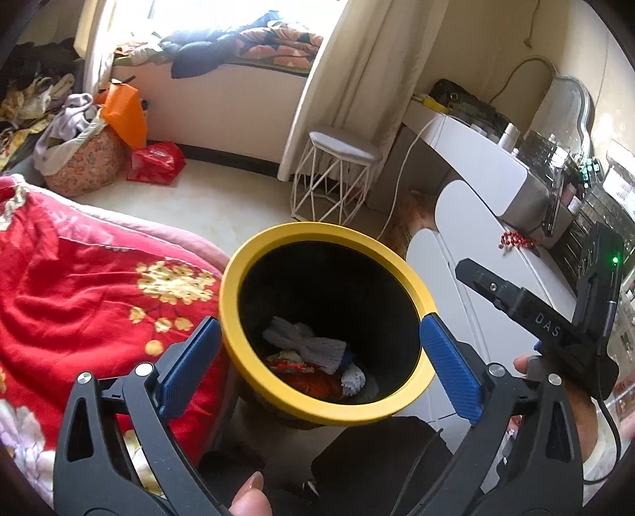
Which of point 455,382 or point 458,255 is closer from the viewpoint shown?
point 455,382

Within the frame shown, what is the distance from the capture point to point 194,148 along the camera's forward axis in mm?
1298

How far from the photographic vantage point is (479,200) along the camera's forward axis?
20.10 inches

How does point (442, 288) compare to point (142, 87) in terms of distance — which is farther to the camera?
point (142, 87)

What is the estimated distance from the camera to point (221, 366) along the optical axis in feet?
0.69

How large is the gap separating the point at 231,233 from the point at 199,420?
0.94 metres

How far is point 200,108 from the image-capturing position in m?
1.12

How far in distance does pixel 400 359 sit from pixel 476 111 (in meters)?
1.17

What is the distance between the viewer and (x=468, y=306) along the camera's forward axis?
1.586ft

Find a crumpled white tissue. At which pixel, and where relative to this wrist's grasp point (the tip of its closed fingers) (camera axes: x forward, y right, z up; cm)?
[306, 343], offset (27.3, -1.9, -12.3)

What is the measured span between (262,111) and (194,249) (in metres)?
1.17

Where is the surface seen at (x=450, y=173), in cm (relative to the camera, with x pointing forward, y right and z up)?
(123.0, 77.8, 46.5)

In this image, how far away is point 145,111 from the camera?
1034mm

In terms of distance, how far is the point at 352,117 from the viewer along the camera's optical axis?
3.618 feet

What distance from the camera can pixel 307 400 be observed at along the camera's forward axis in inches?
6.95

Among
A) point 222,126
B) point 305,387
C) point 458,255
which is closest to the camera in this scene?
point 305,387

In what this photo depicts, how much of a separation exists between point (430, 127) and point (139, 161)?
146.1 cm

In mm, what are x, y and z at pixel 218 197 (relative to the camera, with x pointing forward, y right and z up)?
(1174, -515, 290)
